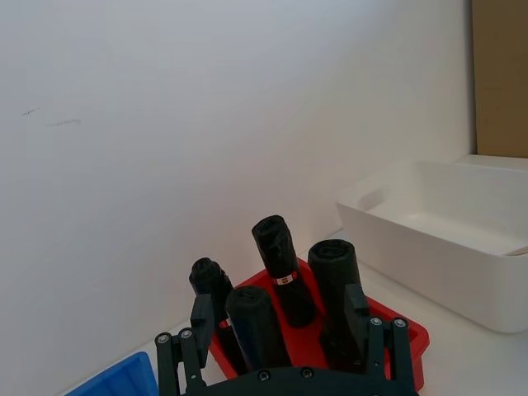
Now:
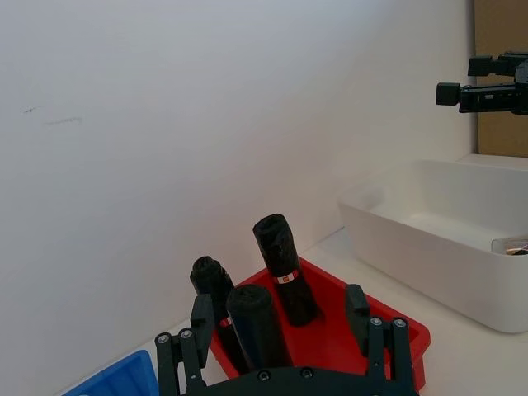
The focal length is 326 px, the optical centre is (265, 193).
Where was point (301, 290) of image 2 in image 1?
[300, 292]
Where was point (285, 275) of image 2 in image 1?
[284, 277]
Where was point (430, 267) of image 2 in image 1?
[428, 268]
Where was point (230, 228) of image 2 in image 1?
[229, 230]
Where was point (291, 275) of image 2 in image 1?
[290, 277]
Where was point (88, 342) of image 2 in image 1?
[87, 344]
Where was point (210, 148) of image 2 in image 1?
[209, 150]
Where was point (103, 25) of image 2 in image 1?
[102, 27]
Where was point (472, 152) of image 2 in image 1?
[470, 152]
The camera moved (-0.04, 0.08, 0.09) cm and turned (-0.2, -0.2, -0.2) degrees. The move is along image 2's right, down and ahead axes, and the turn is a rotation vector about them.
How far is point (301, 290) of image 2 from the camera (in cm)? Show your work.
Match in image 1: (300, 292)
Lens distortion: small
Without the rotation = (300, 292) rotated by (0.2, 0.2, 0.2) degrees = (301, 291)
Parallax in y = 291 - 290 = 1 px, too small to triangulate
Estimated depth ≈ 42.6 cm
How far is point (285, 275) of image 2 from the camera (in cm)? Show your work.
Match in image 1: (284, 277)
Lens distortion: small
Without the rotation = (284, 277) rotated by (0.2, 0.2, 0.2) degrees = (285, 276)
Parallax in y = 276 - 275 = 1 px, too small to triangulate
Estimated depth ≈ 41.4 cm
